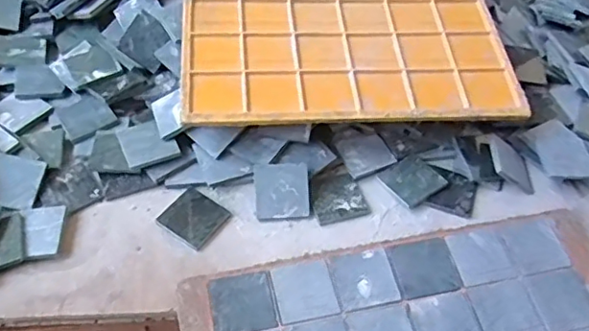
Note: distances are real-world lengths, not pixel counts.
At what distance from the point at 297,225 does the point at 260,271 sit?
0.205 ft

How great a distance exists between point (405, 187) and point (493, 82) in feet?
0.443

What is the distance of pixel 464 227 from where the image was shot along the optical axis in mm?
512

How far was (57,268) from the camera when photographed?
477mm

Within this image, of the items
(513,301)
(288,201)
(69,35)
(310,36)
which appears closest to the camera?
(513,301)

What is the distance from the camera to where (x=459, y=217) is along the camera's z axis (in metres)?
0.532

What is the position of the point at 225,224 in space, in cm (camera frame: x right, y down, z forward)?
(-6.2, 5.3, 51.9)

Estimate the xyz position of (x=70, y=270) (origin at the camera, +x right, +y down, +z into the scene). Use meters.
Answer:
(-0.188, 0.088, 0.477)

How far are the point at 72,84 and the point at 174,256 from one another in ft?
0.739

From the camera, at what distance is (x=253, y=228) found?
518 millimetres

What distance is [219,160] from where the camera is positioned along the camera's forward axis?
54.1 centimetres

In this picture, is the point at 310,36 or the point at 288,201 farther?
the point at 310,36

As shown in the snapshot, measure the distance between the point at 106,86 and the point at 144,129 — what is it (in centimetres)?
7.1

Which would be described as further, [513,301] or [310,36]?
[310,36]

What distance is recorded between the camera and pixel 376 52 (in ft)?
1.853

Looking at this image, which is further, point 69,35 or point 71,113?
point 69,35

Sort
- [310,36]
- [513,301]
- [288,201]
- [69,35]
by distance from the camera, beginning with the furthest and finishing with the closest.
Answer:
[69,35] > [310,36] > [288,201] > [513,301]

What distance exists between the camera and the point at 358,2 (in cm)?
60.3

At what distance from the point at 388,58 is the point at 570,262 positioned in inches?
9.71

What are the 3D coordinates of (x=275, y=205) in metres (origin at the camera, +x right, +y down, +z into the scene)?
(-0.017, 0.037, 0.519)

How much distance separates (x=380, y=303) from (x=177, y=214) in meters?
0.194

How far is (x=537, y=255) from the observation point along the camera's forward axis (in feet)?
1.631

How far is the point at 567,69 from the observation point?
0.651m
